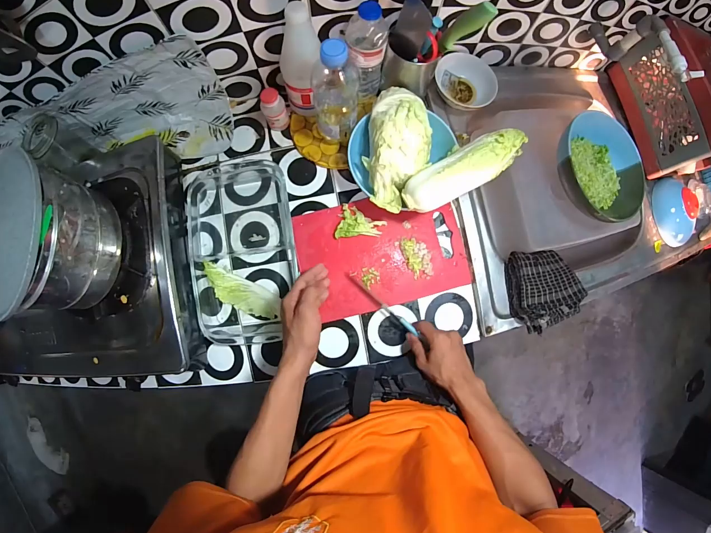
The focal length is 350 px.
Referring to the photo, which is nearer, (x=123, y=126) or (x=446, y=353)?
(x=446, y=353)

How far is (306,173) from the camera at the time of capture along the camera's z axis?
1.881 feet

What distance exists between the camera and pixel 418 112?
1.498 feet

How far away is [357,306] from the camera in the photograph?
1.843 feet

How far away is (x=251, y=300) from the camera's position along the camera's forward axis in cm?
55.4

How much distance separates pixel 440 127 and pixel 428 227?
16.6 centimetres

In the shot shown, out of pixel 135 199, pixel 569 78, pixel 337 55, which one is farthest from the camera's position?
pixel 569 78

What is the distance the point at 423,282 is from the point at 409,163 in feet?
0.649

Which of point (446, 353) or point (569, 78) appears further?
point (569, 78)

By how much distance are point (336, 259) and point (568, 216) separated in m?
0.432

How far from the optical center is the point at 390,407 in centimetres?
42.5

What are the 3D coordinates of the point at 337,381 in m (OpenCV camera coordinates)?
(-0.025, 0.170, 0.491)

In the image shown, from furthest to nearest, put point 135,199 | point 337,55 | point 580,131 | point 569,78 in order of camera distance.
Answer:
point 569,78 > point 580,131 > point 135,199 > point 337,55

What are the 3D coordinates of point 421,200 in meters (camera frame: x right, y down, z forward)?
(0.093, -0.091, 0.470)

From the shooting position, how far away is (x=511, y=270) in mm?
556

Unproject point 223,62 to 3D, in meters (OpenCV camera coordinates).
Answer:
(-0.205, -0.316, 0.441)

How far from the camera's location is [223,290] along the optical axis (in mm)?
537

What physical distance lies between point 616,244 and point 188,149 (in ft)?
2.986

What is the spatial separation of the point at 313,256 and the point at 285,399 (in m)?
0.246

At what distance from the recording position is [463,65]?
52.6 cm

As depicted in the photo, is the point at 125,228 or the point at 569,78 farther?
the point at 569,78

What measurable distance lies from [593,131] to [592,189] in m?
0.118

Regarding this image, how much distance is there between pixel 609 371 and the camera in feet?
4.359
